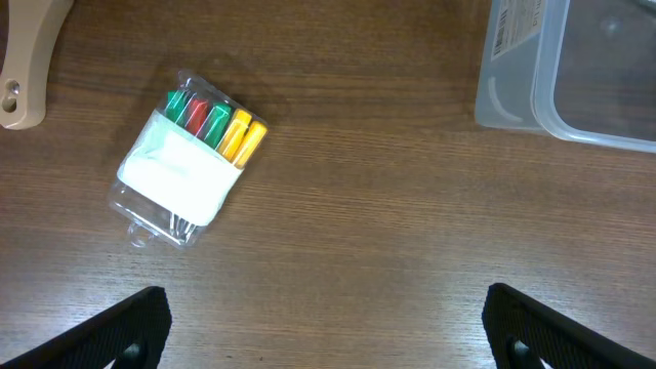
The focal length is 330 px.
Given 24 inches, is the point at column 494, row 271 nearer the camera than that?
yes
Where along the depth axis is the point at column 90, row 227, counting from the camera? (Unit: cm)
25.7 centimeters
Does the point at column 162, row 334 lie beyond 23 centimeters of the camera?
no
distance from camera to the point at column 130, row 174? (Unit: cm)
22.1 centimeters
